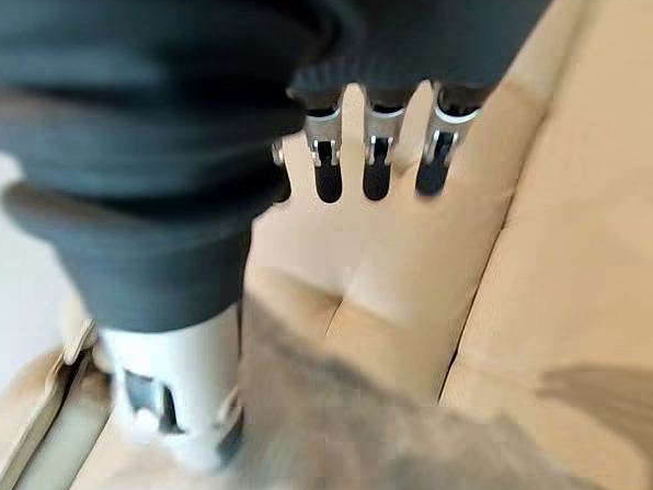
The point at (x=375, y=118) is more remote from the camera than the point at (x=134, y=145) by 110 millimeters.
Between the point at (x=573, y=207) and the point at (x=127, y=377), the one lying at greater depth is the point at (x=573, y=207).
In this image, the depth of the point at (x=512, y=200) is roughly 522 millimeters.
The image puts the point at (x=584, y=247) at a depth of 395 millimeters.
